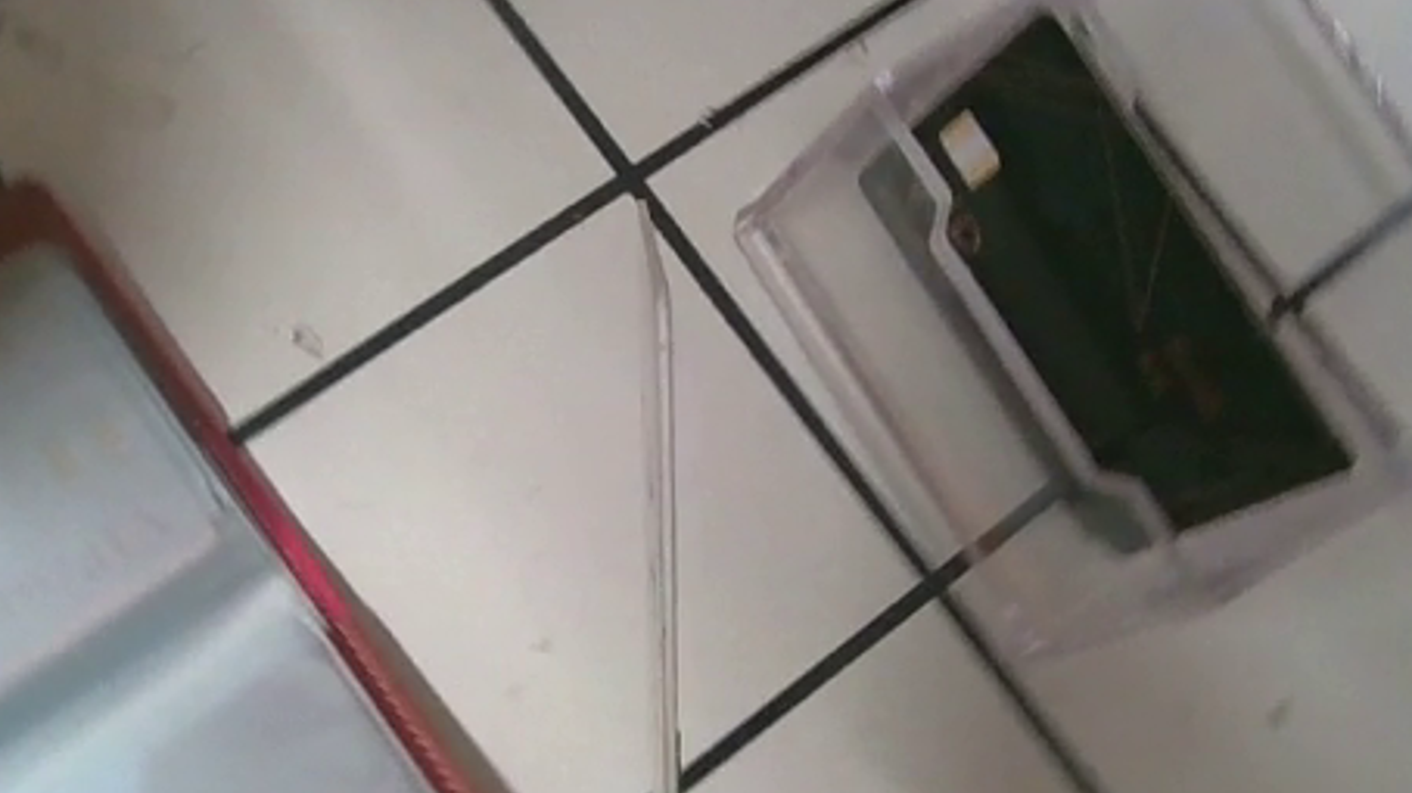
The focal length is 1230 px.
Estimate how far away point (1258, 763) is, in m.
0.24
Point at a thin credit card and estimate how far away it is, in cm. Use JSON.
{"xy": [660, 533], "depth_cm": 23.3}
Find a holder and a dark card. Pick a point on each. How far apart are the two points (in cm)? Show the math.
Holder: pixel (32, 735), depth ≈ 20.6 cm
Dark card: pixel (1149, 300), depth ≈ 20.4 cm
Difference in the image plane ≈ 20.1 cm
Depth difference = 20.6 - 20.4 = 0.2 cm
Distance = √(difference in the image plane² + depth difference²) = √(20.1² + 0.2²) = 20.1 cm
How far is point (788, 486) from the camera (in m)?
0.24
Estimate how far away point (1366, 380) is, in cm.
25.7
